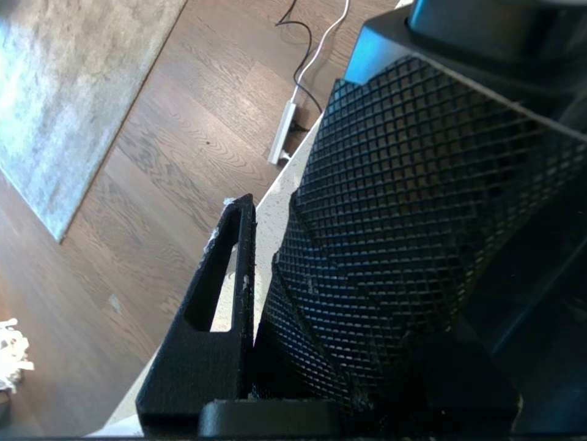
- For point [106, 70] and point [19, 378], which is farther from the camera?
- point [19, 378]
- How far is point [103, 299] from me, looking through this camera? Give it in m. A rough figure will do.
- 1.8 metres
- If I'm looking through this camera, how far away is point [247, 67]? Give it in m. A rough figure will do.
- 1.5 metres
- How far from point [19, 378] is point [106, 70]? Give it in m. A rough figure will do.
- 1.7 metres
- Point [59, 86] from point [123, 305], distance? Give it in m. A rough figure will do.
- 1.2 metres
- Depth comparison between point [147, 20] and point [59, 86]: which is farther?
- point [59, 86]
- Depth reading at point [123, 305]? Give it in m. A rough figure will do.
- 1.7 metres
